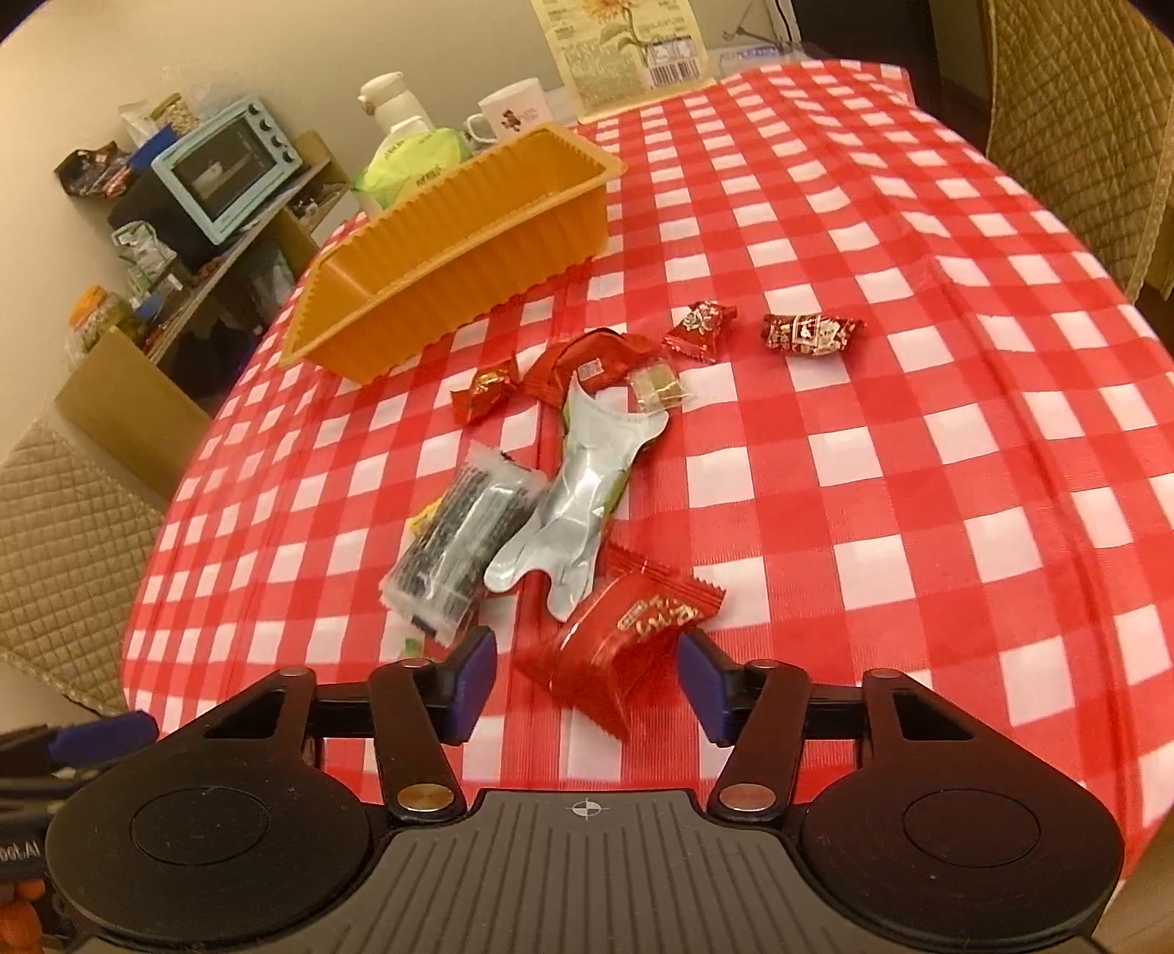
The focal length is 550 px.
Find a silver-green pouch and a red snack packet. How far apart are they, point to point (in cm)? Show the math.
Silver-green pouch: pixel (579, 492), depth ≈ 22.9 cm
Red snack packet: pixel (624, 646), depth ≈ 17.9 cm
Offset across the image ≈ 5.5 cm
Depth offset = 22.9 − 17.9 = 5.0 cm
Total distance = √(offset across the image² + depth offset²) = √(5.5² + 5.0²) = 7.4 cm
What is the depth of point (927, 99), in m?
0.712
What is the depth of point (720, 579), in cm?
20.8
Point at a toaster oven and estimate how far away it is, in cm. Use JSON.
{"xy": [227, 169], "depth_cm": 97.0}
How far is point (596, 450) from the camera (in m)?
0.236
